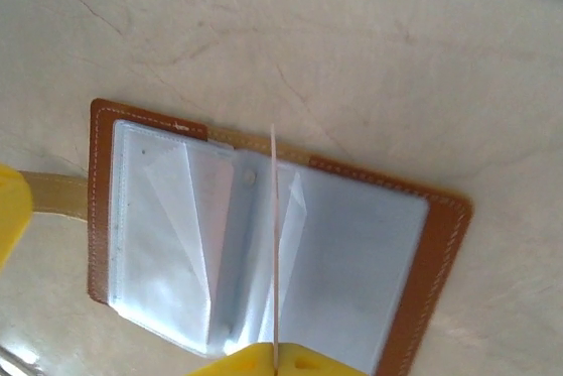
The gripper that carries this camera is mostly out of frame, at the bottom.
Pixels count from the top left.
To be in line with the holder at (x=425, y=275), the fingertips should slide 5.4 cm right.
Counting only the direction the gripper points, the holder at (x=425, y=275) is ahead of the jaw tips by 5.0 cm.
